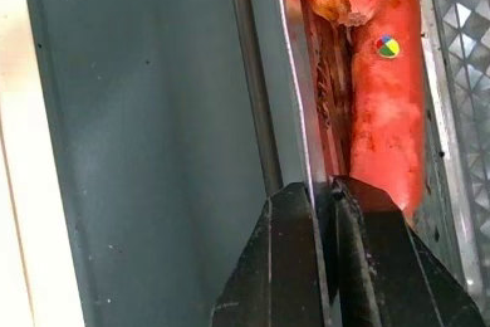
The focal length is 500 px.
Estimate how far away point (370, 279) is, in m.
0.065
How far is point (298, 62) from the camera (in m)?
0.101
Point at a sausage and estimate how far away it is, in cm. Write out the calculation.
Pixel: (387, 146)
Opposite edges: (354, 50), (420, 50)
Span in pixels = 420 - 354 = 66 px
Physical span: about 1.5 cm
Distance from the camera = focal length * physical span / span in pixels = 500 * 1.5 / 66 = 11.4 cm
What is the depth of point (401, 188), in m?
0.105
